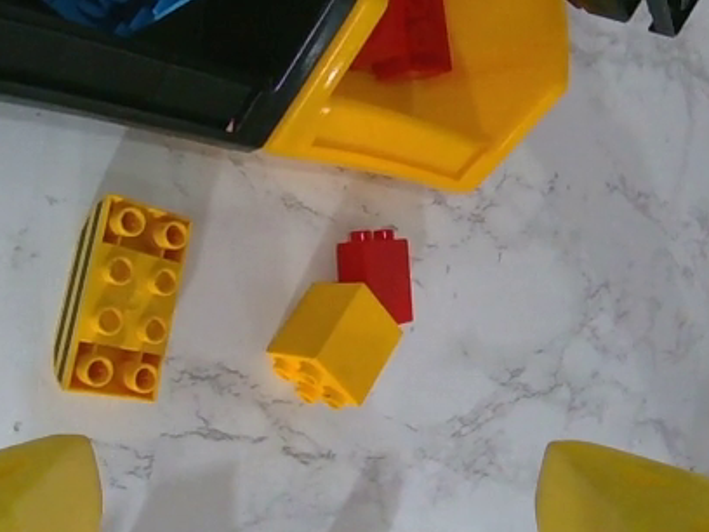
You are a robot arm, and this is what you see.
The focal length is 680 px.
If the long yellow lego seen at (x=122, y=298) were slid right in the camera's view with the gripper held still, would the two get closer?
Answer: Yes
Scanning the picture right to left like Arabic text, which would you reach first, the small red lego seen at (x=377, y=270) or the long yellow lego seen at (x=122, y=298)?
Answer: The small red lego
